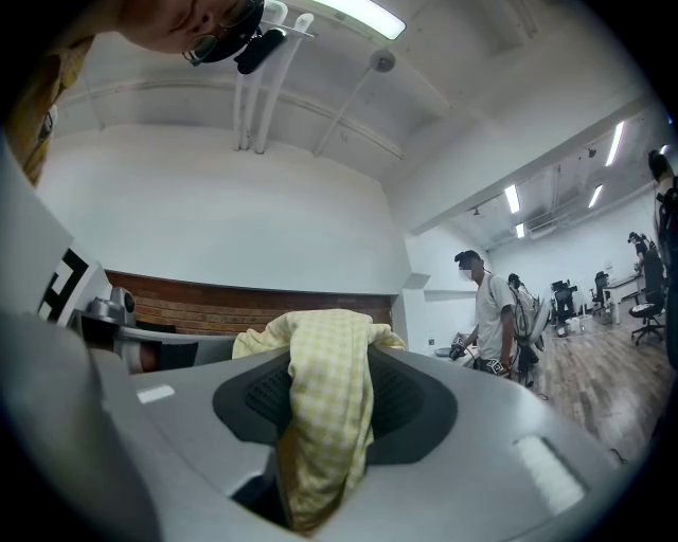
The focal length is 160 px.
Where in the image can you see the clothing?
(331, 371)

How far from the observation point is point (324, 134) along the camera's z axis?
1.423 meters

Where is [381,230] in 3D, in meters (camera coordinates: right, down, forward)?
(0.524, -0.471, 1.843)

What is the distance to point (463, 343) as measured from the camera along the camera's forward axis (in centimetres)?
105.5

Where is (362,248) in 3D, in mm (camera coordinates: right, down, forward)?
(254, -219, 1618)

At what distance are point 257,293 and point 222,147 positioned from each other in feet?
4.866

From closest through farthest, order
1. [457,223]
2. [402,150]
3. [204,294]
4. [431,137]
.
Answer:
[204,294], [431,137], [402,150], [457,223]

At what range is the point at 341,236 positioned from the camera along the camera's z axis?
152.8 centimetres

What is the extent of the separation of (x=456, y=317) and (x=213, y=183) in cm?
386.9

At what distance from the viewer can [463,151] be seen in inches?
43.98

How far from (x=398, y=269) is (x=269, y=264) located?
1.326 meters

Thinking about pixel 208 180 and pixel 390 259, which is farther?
pixel 390 259

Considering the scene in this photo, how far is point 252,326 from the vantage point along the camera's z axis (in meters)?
1.073

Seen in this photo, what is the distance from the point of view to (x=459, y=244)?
3.022 metres

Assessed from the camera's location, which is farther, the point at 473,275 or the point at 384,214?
the point at 384,214

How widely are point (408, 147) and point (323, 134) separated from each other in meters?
1.116

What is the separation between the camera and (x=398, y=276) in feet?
5.621

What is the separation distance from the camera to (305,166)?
5.092ft
